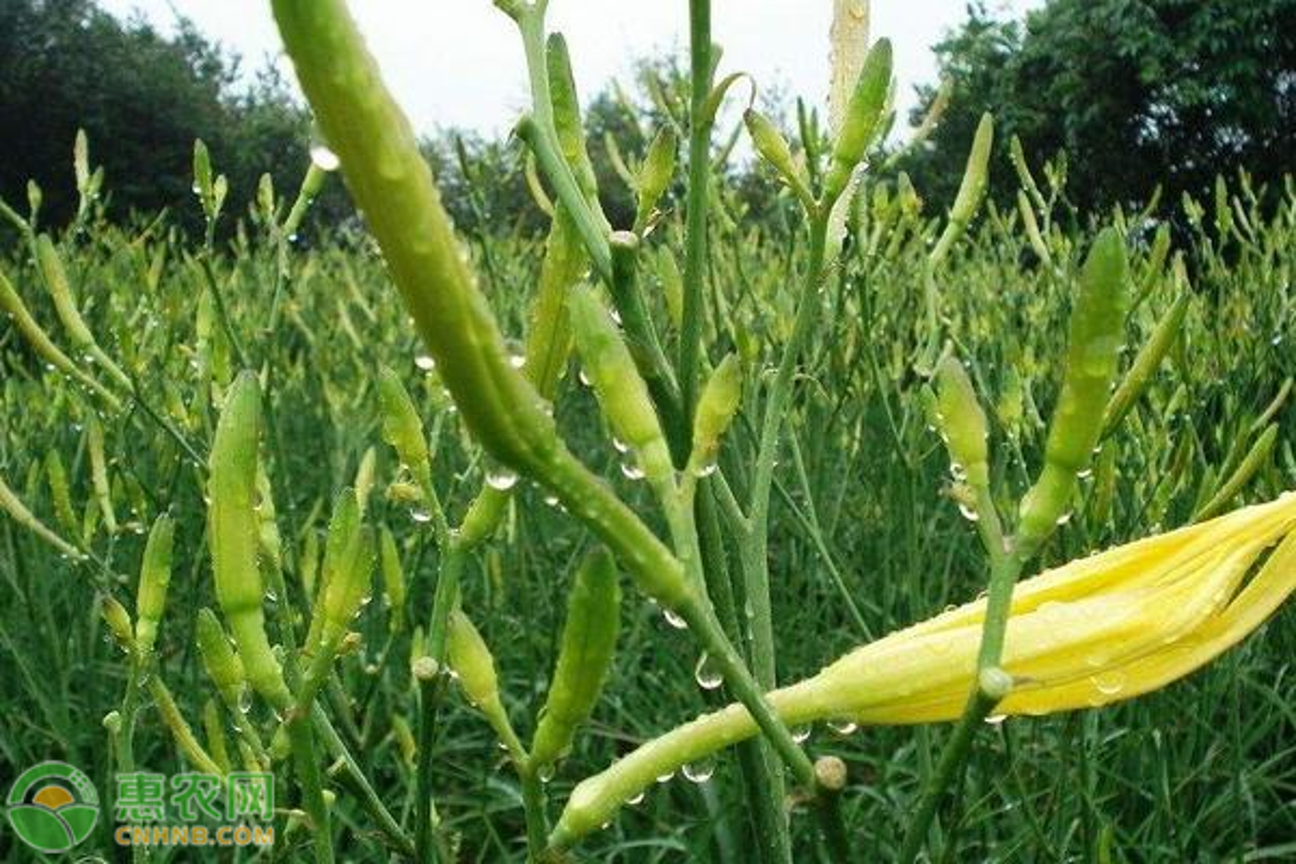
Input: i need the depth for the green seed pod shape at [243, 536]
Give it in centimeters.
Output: The depth is 36.7 cm.
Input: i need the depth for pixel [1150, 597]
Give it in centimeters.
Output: The depth is 37.1 cm.
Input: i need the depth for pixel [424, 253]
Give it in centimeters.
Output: The depth is 27.4 cm.
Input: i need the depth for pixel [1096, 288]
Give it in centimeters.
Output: The depth is 32.7 cm.
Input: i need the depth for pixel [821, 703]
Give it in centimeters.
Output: The depth is 36.6 cm.
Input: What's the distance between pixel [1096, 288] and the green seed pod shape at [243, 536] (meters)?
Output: About 0.154 m apart.
